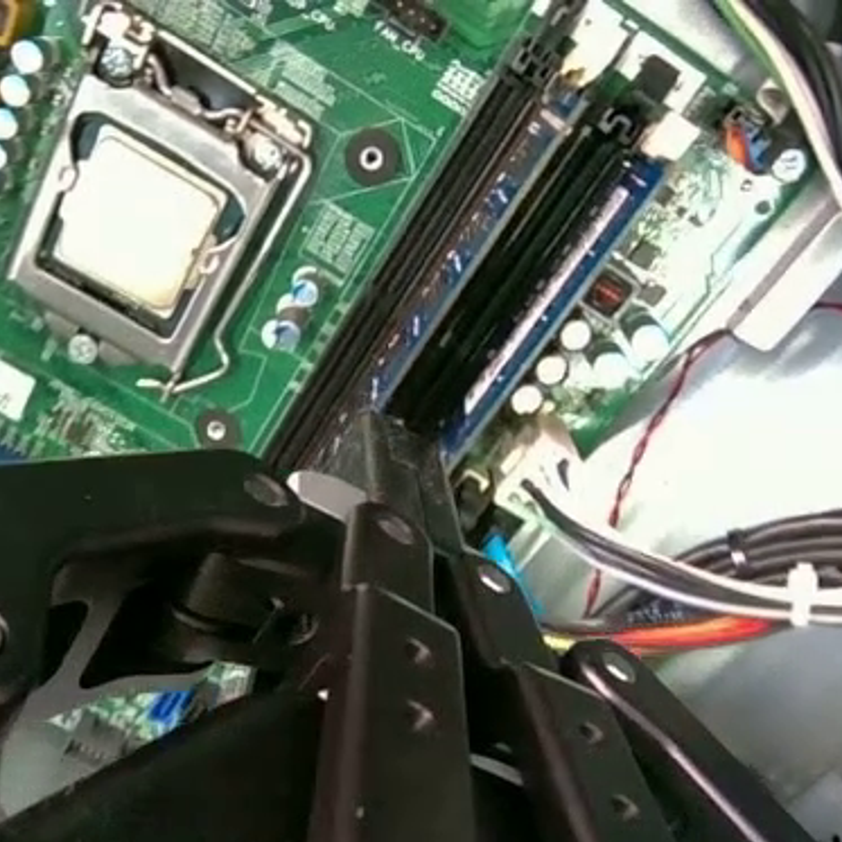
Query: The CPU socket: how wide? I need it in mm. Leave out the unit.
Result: 51
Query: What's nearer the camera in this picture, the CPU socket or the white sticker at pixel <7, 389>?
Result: CPU socket
